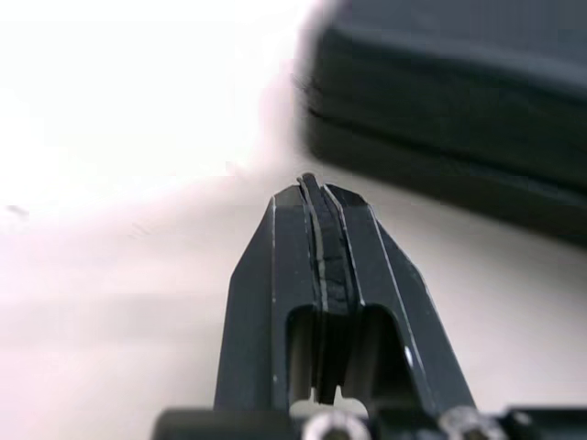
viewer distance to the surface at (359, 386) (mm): 63
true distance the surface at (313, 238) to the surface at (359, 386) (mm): 27
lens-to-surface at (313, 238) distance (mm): 66
